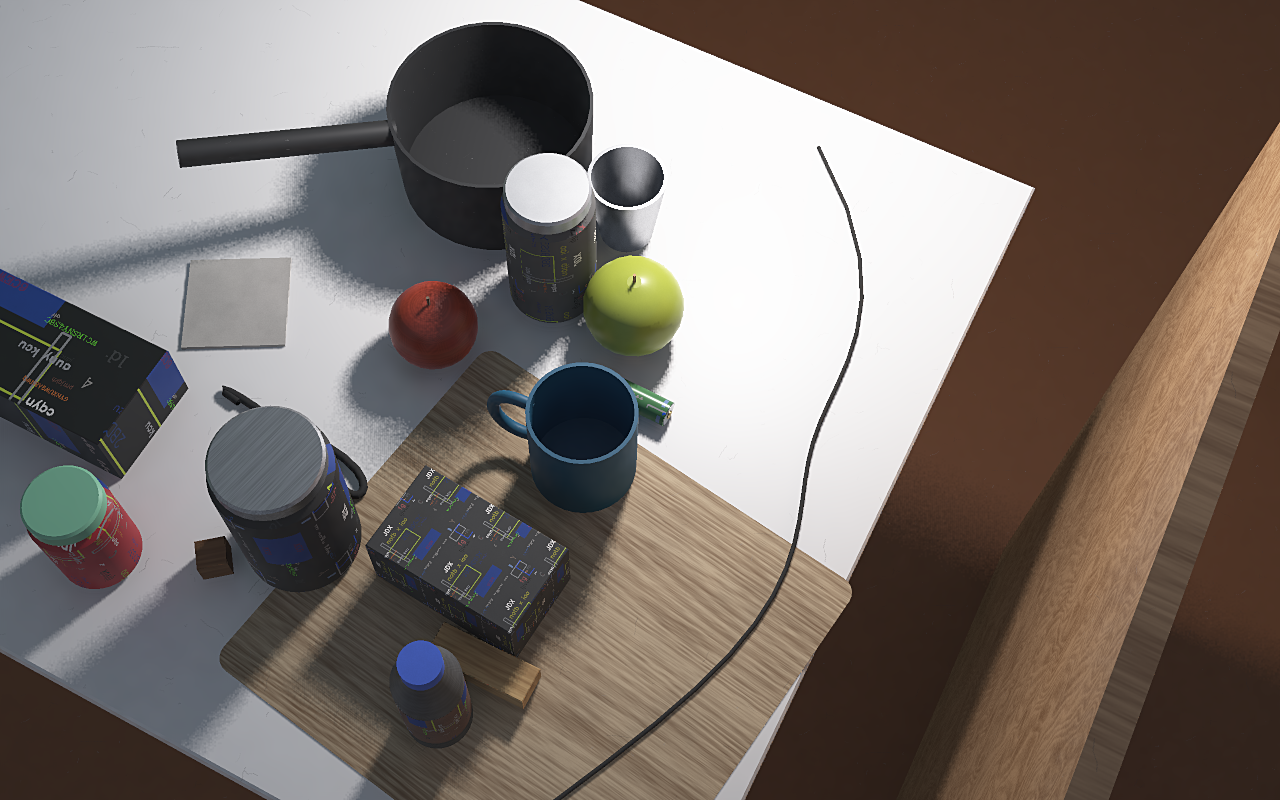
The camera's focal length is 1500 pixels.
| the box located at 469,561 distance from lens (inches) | 43 |
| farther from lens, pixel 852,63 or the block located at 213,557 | pixel 852,63 |
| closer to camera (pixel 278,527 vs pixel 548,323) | pixel 278,527 |
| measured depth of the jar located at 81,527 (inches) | 41 |
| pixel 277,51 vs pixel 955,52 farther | pixel 955,52 |
